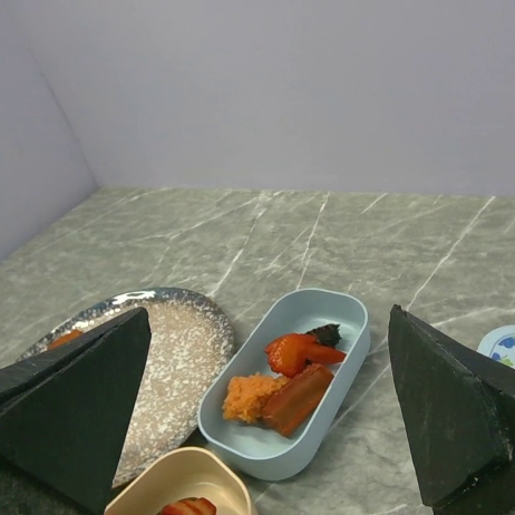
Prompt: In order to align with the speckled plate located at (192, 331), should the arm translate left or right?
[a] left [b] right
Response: [a] left

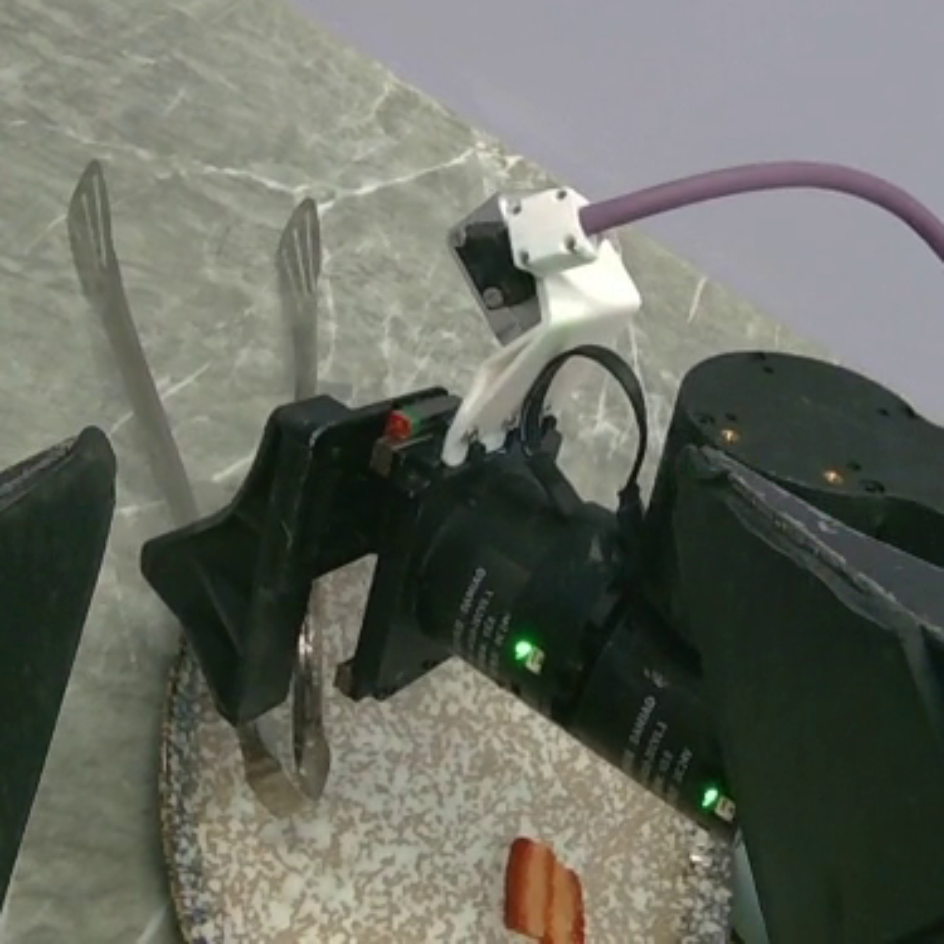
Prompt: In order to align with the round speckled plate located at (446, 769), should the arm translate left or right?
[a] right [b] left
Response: [a] right

